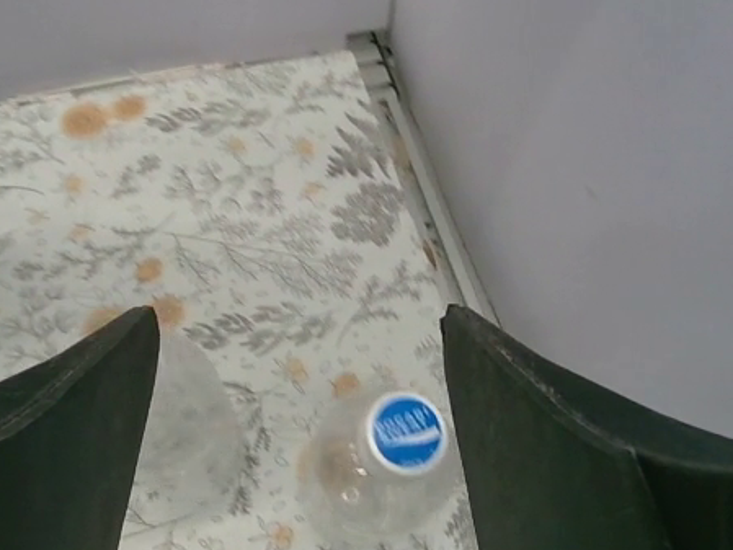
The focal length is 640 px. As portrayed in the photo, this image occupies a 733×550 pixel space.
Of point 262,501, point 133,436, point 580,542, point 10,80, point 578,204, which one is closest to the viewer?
point 580,542

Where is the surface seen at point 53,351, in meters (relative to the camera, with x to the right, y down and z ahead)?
(-0.223, 0.055, 0.440)

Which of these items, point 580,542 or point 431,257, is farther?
point 431,257

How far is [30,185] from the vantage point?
1.632 ft

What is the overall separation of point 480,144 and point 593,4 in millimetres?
165

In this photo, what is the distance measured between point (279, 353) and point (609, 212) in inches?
9.28

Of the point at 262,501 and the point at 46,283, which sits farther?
the point at 46,283

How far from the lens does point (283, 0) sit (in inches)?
21.56

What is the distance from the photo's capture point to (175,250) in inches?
19.07

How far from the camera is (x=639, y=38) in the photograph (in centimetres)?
29.4

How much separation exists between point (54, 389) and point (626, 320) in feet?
1.060

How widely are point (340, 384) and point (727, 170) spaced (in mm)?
273

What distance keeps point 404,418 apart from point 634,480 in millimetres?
167

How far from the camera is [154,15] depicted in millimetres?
520

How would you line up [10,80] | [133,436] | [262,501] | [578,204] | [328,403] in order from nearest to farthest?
1. [133,436]
2. [578,204]
3. [262,501]
4. [328,403]
5. [10,80]

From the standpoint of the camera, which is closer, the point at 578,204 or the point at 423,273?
the point at 578,204

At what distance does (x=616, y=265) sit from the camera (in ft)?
1.158

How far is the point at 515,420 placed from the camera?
0.337ft

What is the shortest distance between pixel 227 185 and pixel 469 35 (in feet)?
0.718

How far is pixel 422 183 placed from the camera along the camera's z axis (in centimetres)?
54.3

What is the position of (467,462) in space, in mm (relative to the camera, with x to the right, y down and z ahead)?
(20, 37, 131)

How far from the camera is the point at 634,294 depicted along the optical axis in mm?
344

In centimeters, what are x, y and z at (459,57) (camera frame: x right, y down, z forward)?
(6.9, -16.2, 47.6)
